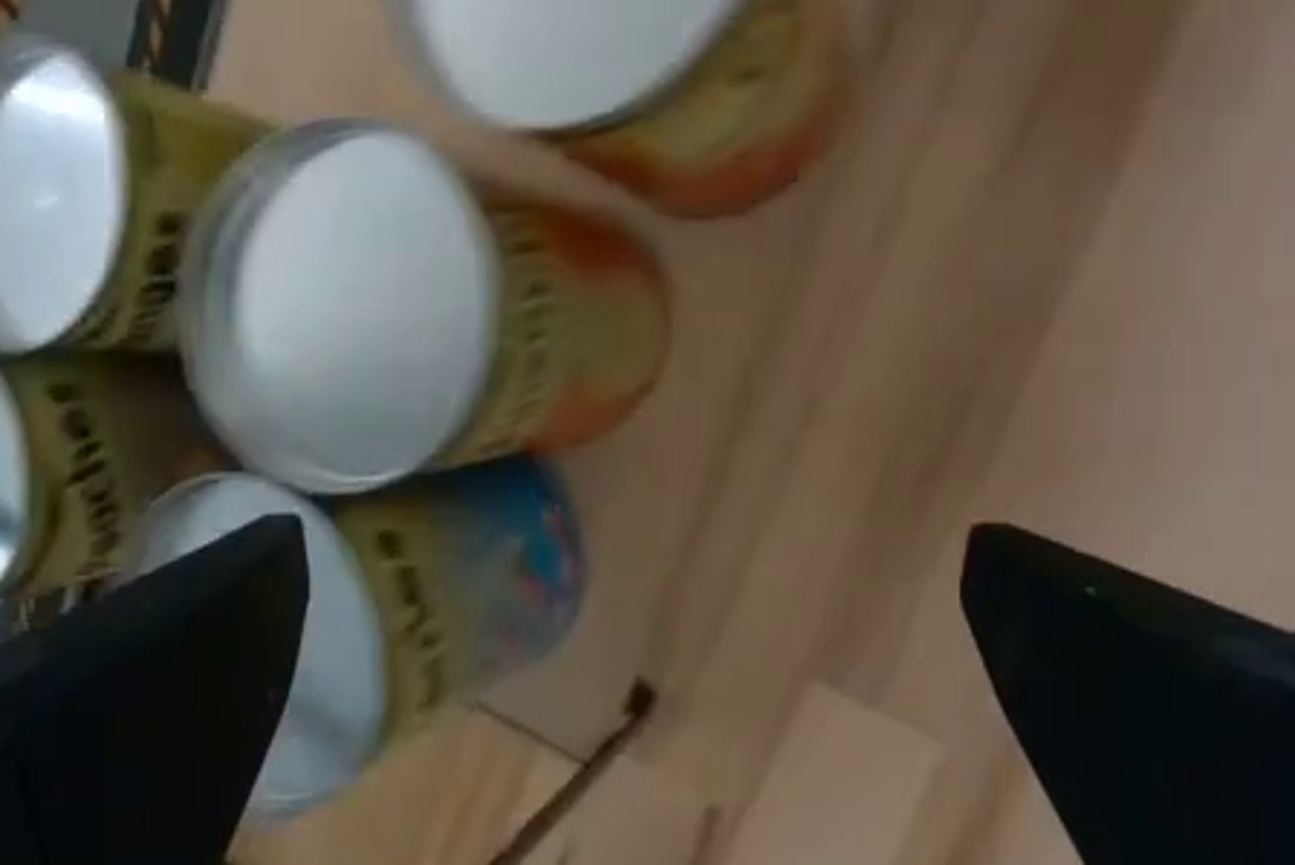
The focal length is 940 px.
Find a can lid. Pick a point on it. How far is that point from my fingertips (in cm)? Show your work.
Where the fingertips would meet: pixel (659, 575), depth ≈ 11.0 cm
Can lid: pixel (18, 154), depth ≈ 19.4 cm
Ahead = object depth − fingertip depth = 19.4 − 11.0 = 8.4 cm
Right of the fingertips ≈ -12.6 cm
Down from the fingertips ≈ -7.2 cm
Straight-line distance = √(ahead² + right² + down²) = √(8.4² + (-12.6)² + (-7.2)²) = 16.8 cm
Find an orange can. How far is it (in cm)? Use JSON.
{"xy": [614, 10], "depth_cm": 15.6}
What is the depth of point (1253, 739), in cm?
6.9
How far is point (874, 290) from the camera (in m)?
0.262
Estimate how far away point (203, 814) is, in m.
0.082
